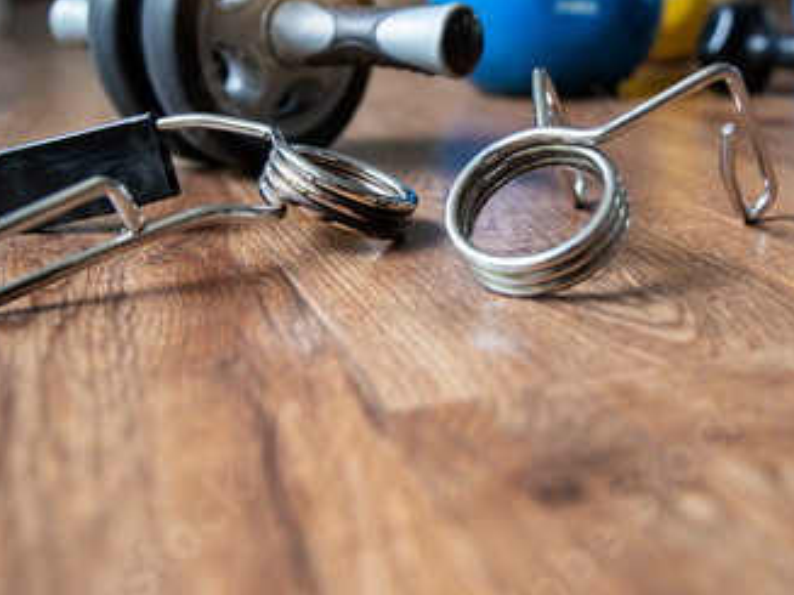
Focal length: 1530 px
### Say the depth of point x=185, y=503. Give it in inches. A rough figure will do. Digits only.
18

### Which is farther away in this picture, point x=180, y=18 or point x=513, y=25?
point x=513, y=25

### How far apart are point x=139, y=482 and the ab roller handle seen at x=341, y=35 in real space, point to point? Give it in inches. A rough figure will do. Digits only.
13

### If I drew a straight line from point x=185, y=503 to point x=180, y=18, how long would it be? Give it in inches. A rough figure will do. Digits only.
13

